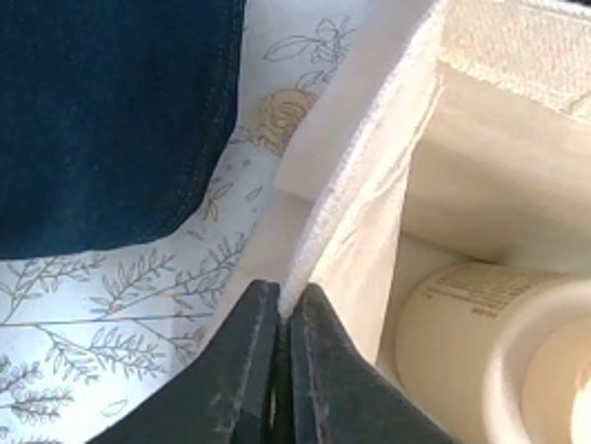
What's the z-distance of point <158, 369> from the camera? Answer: 0.363 m.
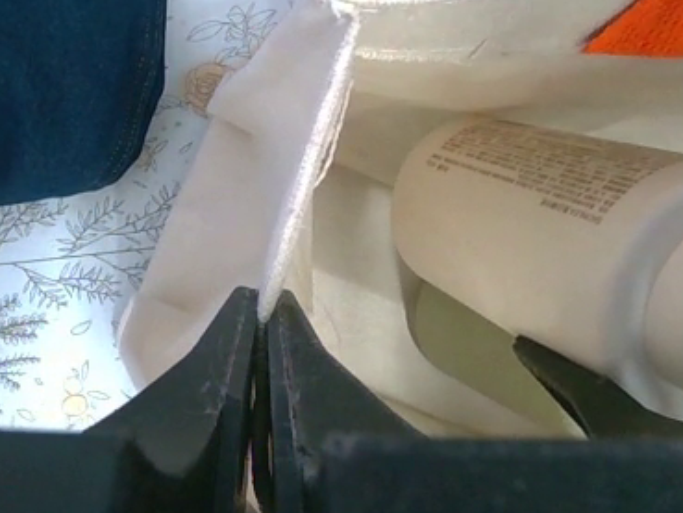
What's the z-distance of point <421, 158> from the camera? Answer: 0.264 m.
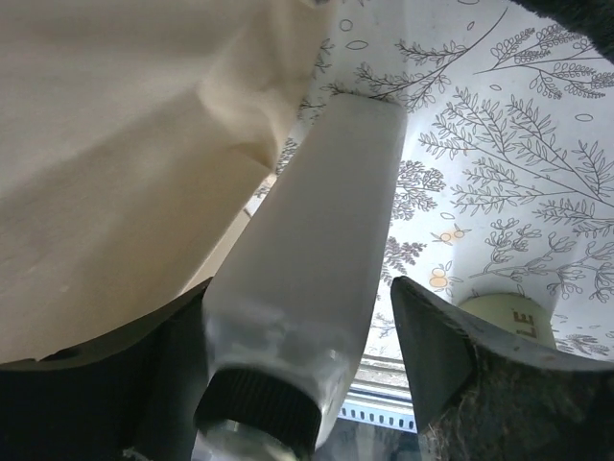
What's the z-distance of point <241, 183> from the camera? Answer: 0.210 m.
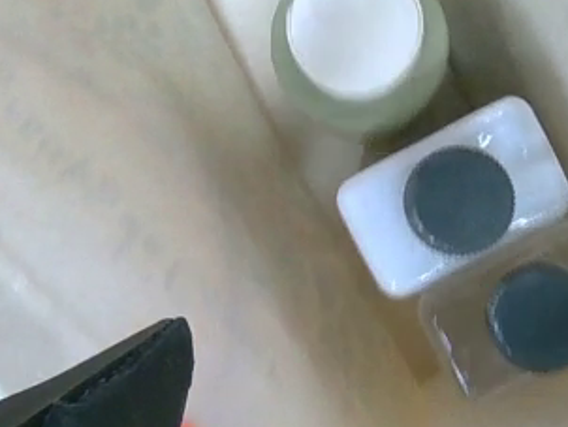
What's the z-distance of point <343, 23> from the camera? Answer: 0.253 m.
